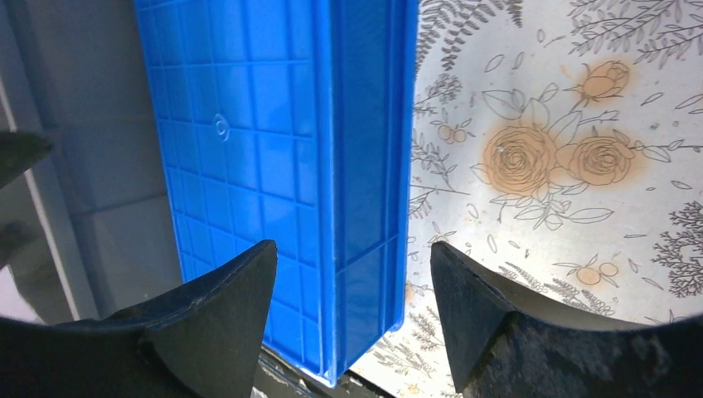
Along the viewing direction, how far away is the surface at (356, 123)? Report lengths in millimeters. Reply in plain English.
Seen from the camera, the surface at (356, 123) lies at a depth of 198 mm.
How do the surface at (560, 107) and the surface at (208, 294) compare, which is closer to the camera? Reply in plain English.
In the depth comparison of the surface at (560, 107) and the surface at (208, 294), the closer one is the surface at (208, 294).
Is the surface at (220, 128) nearer to the camera than the surface at (496, 342), or the other way round? Reply in plain English.
In the depth comparison of the surface at (496, 342) and the surface at (220, 128), the closer one is the surface at (496, 342).
Can you tell if the surface at (94, 251) is closer to the camera than the surface at (265, 121)? True or false?
false
